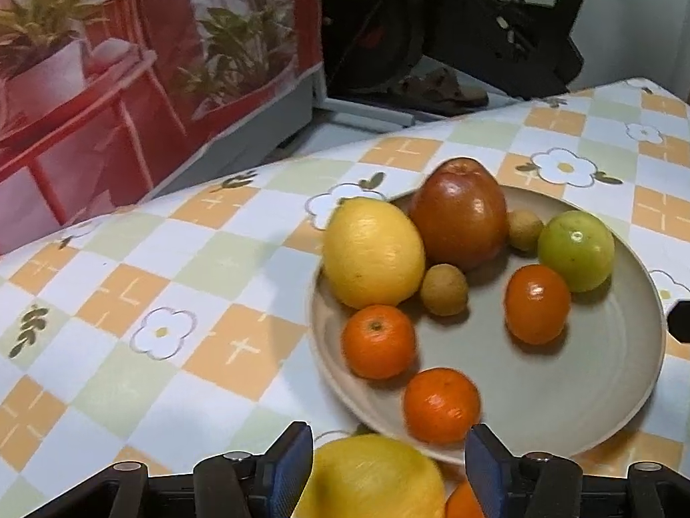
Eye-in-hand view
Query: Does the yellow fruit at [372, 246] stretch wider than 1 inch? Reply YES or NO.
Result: YES
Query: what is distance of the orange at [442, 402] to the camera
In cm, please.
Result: It's roughly 22.0 centimetres from the lens.
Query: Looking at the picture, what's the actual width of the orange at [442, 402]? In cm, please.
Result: Roughly 3.6 centimetres.
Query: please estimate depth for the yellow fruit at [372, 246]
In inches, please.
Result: Depth: 10.0 inches.
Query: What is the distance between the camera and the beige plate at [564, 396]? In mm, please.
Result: I'd say 247 millimetres.
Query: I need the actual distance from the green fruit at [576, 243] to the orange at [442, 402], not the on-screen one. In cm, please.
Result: Estimated: 12.3 centimetres.
